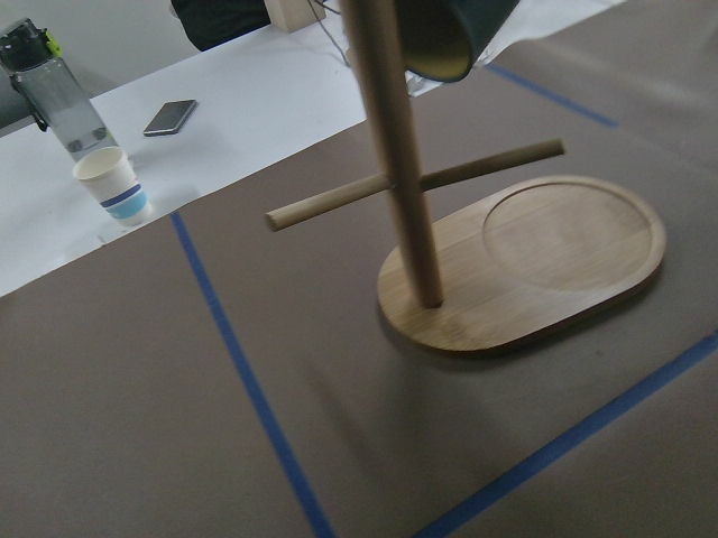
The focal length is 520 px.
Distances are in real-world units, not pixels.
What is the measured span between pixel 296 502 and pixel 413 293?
157 millimetres

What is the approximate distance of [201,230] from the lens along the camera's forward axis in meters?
0.510

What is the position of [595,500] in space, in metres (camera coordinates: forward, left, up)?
(0.271, -0.123, -0.119)

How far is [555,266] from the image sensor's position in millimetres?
380

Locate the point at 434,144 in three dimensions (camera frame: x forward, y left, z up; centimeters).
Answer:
(52.6, -7.6, 12.9)

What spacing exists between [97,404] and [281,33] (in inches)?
36.75

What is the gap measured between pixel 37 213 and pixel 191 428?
0.599 m

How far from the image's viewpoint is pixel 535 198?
1.420ft

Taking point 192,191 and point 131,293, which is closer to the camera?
point 131,293

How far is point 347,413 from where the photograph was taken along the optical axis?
0.338 metres

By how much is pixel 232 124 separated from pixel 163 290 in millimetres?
481

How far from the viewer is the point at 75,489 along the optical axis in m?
0.344

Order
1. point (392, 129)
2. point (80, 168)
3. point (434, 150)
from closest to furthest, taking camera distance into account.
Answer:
point (392, 129), point (434, 150), point (80, 168)

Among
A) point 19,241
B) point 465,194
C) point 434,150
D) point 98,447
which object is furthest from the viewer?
point 19,241

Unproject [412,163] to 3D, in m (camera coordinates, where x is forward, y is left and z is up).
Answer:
(0.284, -0.029, 0.059)

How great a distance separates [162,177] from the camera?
2.607ft

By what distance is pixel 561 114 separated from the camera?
514mm

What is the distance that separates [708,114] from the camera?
46.6 cm

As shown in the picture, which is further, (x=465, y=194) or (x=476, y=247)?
(x=465, y=194)

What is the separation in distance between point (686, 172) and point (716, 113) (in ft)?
0.300

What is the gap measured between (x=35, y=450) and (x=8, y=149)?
80.5 cm

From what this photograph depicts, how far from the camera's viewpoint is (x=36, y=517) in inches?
13.23
